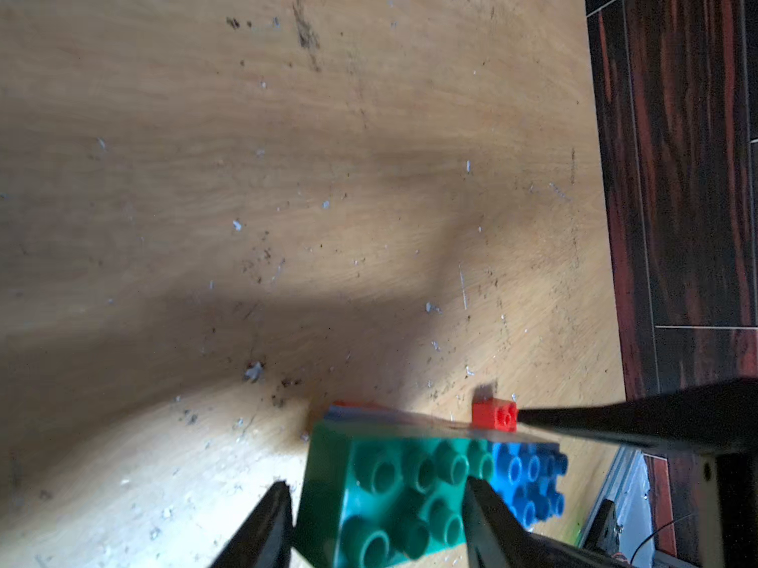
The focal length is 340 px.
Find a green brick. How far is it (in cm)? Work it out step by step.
Location: (379, 511)
Edge pixels: (301, 494), (461, 520)
Apparent span = sqrt((461 - 301)**2 + (520 - 494)**2) = 162 px
True span ~ 4.2 cm
Distance = focal length * true span / apparent span = 340 * 4.2 / 162 = 8.8 cm
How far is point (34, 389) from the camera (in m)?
0.10
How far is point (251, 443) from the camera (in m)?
0.14
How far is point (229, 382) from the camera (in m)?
0.14
